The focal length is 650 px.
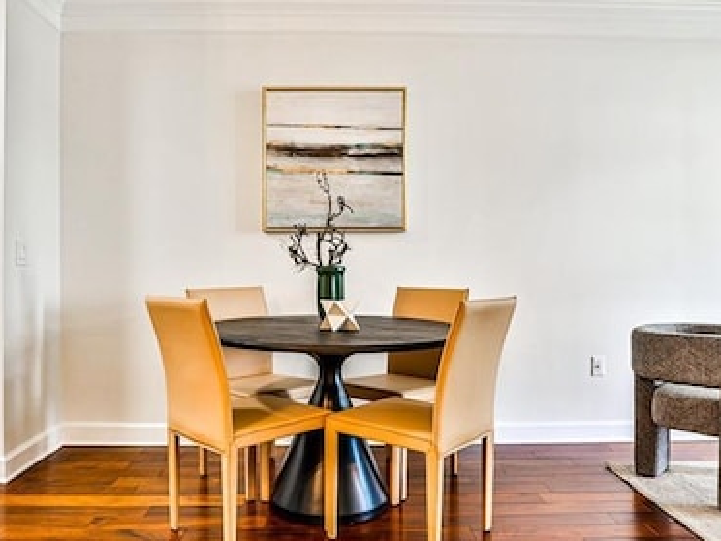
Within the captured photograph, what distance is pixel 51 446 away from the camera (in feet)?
11.1

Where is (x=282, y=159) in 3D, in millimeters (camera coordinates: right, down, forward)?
(-443, -613, 3611)

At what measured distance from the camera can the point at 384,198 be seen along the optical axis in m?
3.67

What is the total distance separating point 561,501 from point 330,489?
3.55 ft

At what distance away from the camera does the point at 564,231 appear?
12.6 ft

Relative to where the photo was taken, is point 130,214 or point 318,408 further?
point 130,214

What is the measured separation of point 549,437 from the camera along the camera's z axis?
3.80 meters

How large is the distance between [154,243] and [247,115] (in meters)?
0.89

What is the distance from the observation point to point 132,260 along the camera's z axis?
3.56 meters

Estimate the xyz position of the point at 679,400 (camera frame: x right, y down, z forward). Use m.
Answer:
(1.36, 0.56, 2.94)

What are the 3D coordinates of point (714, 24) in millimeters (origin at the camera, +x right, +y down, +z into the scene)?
(1980, -1389, 3887)

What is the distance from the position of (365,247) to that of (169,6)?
1.71 meters

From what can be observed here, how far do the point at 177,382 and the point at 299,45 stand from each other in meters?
2.15

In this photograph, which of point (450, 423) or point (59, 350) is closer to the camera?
point (450, 423)

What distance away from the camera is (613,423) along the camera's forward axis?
3.86 m

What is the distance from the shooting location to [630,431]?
3.85 m

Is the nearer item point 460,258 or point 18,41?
point 18,41

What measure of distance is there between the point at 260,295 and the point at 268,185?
66 cm

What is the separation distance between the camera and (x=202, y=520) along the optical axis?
250 centimetres

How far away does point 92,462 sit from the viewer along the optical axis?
3219 millimetres

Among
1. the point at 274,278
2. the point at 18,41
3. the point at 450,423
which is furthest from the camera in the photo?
the point at 274,278

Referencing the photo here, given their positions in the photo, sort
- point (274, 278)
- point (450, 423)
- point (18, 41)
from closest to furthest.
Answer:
point (450, 423)
point (18, 41)
point (274, 278)

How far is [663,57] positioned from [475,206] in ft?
4.48
